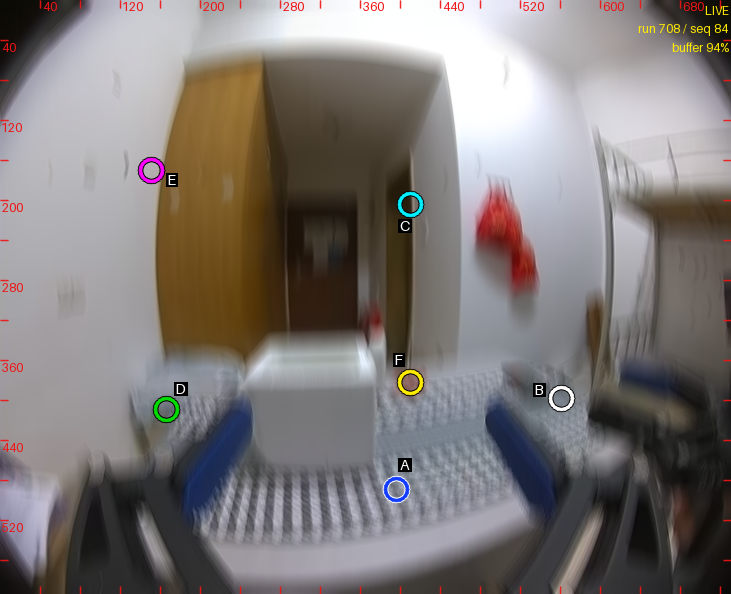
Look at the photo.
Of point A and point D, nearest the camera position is point A.
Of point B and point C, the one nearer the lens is point B.
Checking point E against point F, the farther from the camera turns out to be point E.
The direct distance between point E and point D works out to 133.6 cm.
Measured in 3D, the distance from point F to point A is 34.5 cm.
